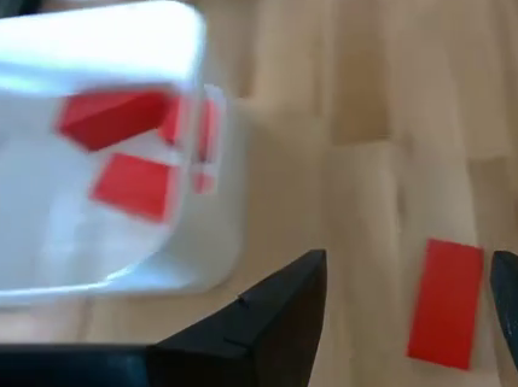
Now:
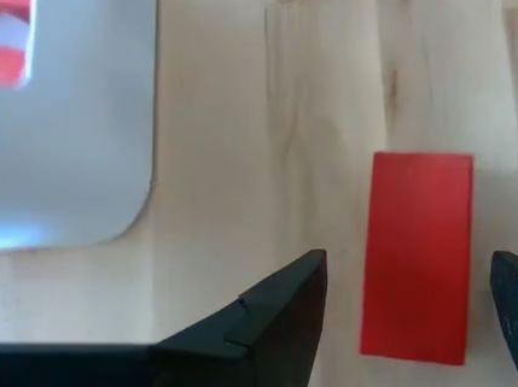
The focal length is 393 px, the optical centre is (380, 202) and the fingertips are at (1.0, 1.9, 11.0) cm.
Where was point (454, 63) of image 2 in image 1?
[439, 191]
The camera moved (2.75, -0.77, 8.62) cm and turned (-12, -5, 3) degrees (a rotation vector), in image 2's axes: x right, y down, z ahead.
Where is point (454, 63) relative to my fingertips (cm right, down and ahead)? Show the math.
In image 1: (439, 191)
Lens distortion: small
Corrected for the turn = (439, 191) rotated by (12, 5, -3) degrees = (474, 102)
Parallax in y = 102 - 63 = 39 px
Pixels from centre = 102 - 202 = -100 px
Depth = (focal length * move down - pixels from centre * move ahead) / parallax = (393 * (-0.77) - (-100) * 8.62) / 39 = (-302.61 - (-862)) / 39 = 559.39 / 39 = 14.3 cm
Right of the camera = (x - centre x) * depth / focal length = (454 - 380) * 14.3 / 393 = 2.7 cm
Down from the camera = (y - centre y) * depth / focal length = (63 - 202) * 14.3 / 393 = -5.1 cm
From the fingertips = (right, down, depth) - fingertips = (2.7, -5.1, 14.3) - (1.0, 1.9, 11.0) = (1.7, -7.0, 3.3) cm
Between the fingers? no
